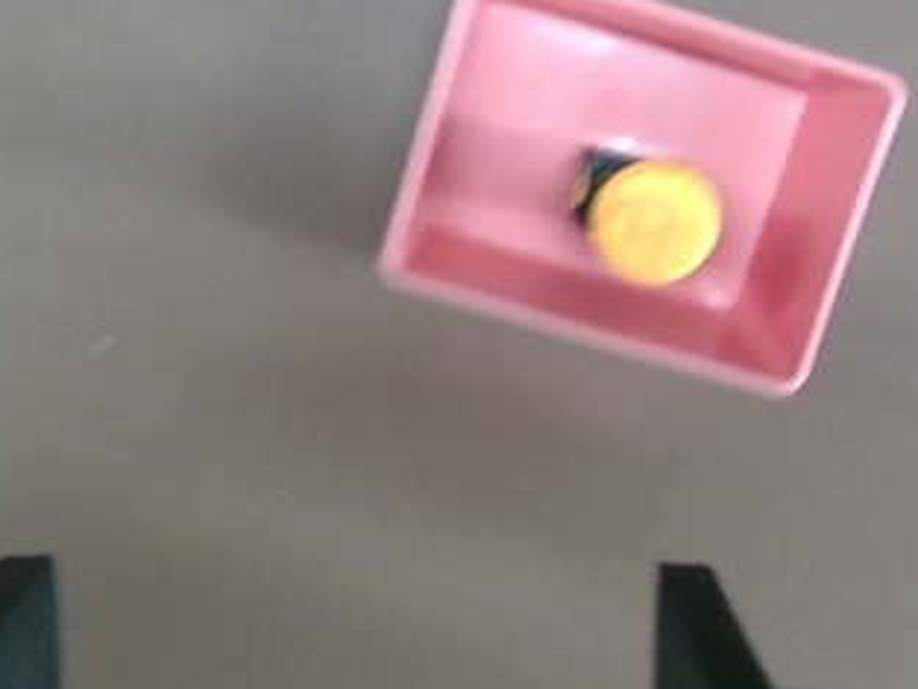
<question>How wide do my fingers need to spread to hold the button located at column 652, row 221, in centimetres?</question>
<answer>Approximately 4.1 cm</answer>
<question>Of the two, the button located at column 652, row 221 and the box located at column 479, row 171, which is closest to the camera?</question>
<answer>The button</answer>
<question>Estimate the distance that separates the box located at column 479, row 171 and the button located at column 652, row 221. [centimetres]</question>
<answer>Approximately 10.0 cm</answer>
